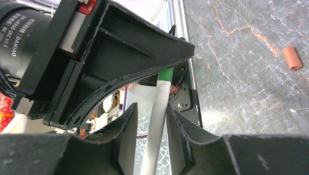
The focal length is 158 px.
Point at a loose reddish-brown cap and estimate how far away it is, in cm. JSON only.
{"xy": [292, 57], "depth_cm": 20.2}
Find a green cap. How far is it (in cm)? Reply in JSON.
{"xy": [166, 75], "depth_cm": 13.9}
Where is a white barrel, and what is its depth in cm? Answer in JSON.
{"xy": [157, 113], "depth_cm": 12.9}
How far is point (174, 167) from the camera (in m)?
0.09
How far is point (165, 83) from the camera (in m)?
0.14
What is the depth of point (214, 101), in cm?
31.5
